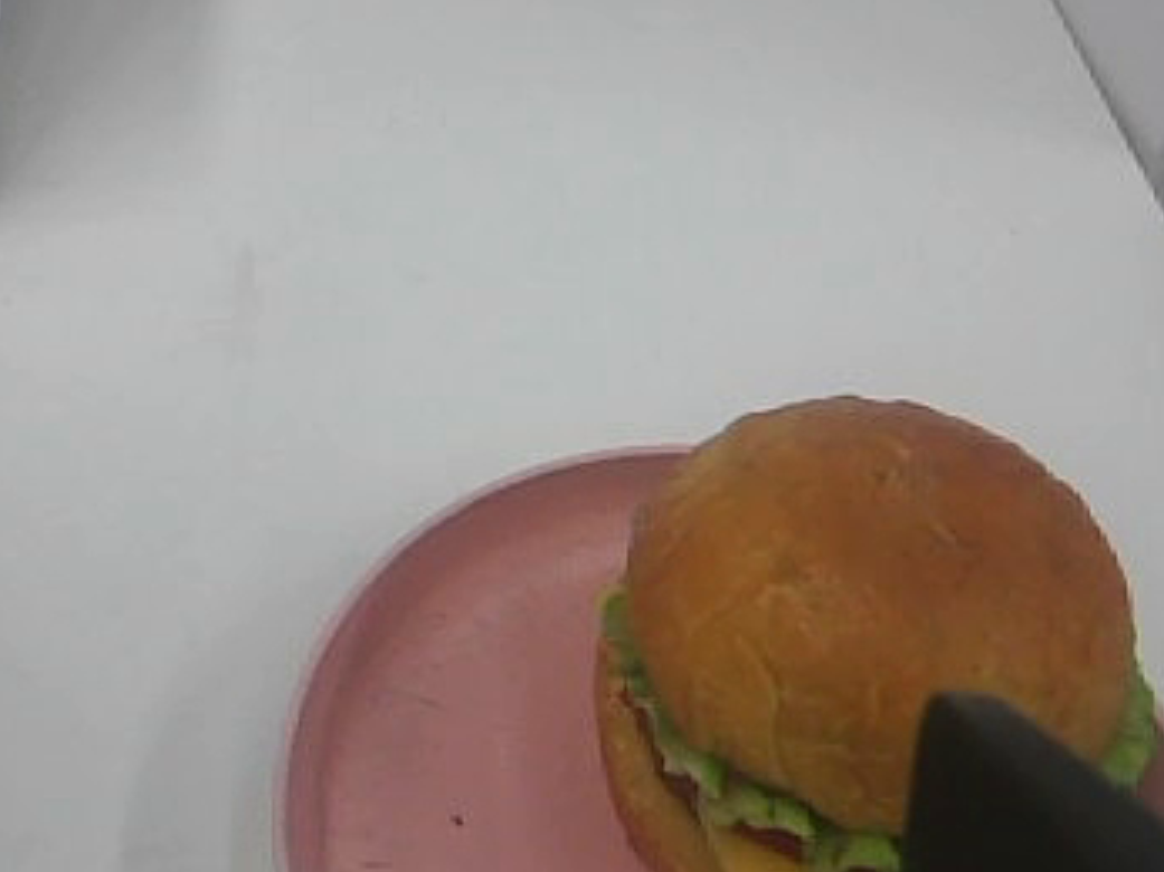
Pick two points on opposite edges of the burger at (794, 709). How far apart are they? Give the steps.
True span ≈ 12.0 cm
Edges: (628, 841), (1073, 490)
Apparent span = √((1073 - 628)² + (841 - 490)²) = 567 px
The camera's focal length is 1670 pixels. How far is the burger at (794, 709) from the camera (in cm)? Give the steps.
Distance = focal length · true span / apparent span = 1670 · 12.0 / 567 = 35.3 cm
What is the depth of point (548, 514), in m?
0.43
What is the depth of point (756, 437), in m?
0.35
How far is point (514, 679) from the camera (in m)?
0.41
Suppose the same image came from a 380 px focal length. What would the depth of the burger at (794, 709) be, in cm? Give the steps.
Distance = focal length · true span / apparent span = 380 · 12.0 / 567 = 8.0 cm
